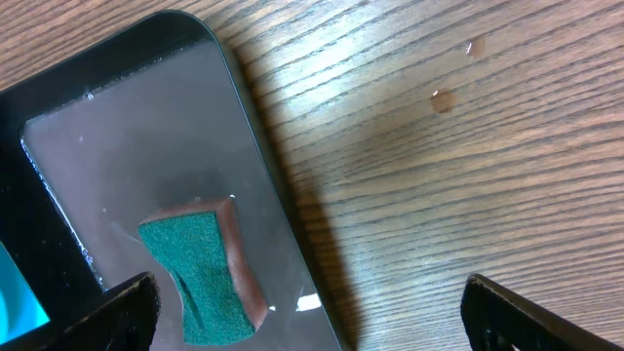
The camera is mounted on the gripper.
[INFO] distance between the point at (58, 191) and the point at (523, 277) (millimetres): 323
[INFO] the point at (26, 208) camera depth (millimetres): 214
[INFO] distance from camera to the point at (58, 191) (millimetres): 228
[INFO] the point at (560, 49) distance from the point at (339, 202) (millimetres): 142
[INFO] the point at (560, 49) depth from viewpoint (millimetres): 159
[INFO] the point at (339, 202) depth from viewpoint (millimetres): 201
[INFO] lens-to-point at (523, 277) distance (millimetres): 196
[INFO] farther from camera (the point at (142, 128) vs the point at (179, 33)): point at (142, 128)
